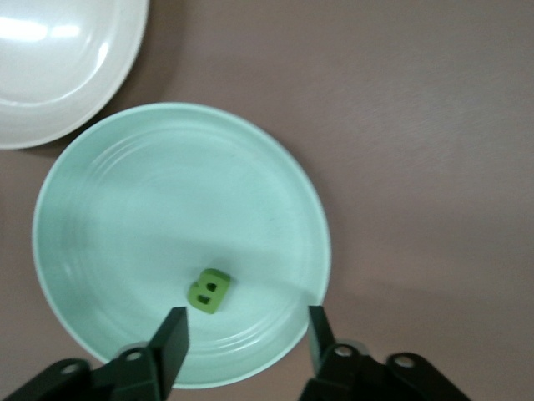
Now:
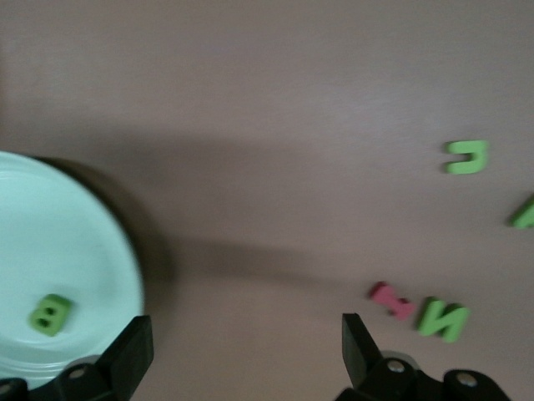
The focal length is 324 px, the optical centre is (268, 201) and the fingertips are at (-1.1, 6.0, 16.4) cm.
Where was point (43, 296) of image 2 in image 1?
[202, 270]
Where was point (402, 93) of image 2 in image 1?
out of view
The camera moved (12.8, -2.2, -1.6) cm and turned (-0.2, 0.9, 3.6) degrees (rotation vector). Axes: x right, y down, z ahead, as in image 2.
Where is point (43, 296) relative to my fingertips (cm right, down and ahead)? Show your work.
Match in image 1: (202, 270)
Lens distortion: small
With the camera's turn undone = (202, 270) rotated by (0.2, -0.9, -3.6) degrees = (201, 273)
Parallax in x = 201 - 43 = 158 px
Pixels from centre = 201 - 268 = -67 px
Depth = (focal length × move right - pixels from centre × move ahead) / parallax = (324 × 12.8 - (-67) × (-1.6)) / 158 = (4147.2 - 107.2) / 158 = 4040 / 158 = 25.6 cm
Right of the camera ≈ -18.0 cm
Down from the camera ≈ 7.5 cm
Offset = (right, down, depth) - fingertips = (-18.0, 7.5, 25.6) - (-1.1, 6.0, 16.4) = (-16.9, 1.5, 9.2) cm
Between the fingers? no
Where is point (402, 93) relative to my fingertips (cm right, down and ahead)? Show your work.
Match in image 1: out of view, so can't triangulate
Depth ≈ 22.5 cm
Right of the camera = (x - centre x) × depth / focal length = (402 - 268) × 22.5 / 324 = 9.3 cm
Down from the camera = (y - centre y) × depth / focal length = (93 - 201) × 22.5 / 324 = -7.5 cm
Offset = (right, down, depth) - fingertips = (9.3, -7.5, 22.5) - (-1.1, 6.0, 16.4) = (10.4, -13.5, 6.1) cm
Between the fingers? no
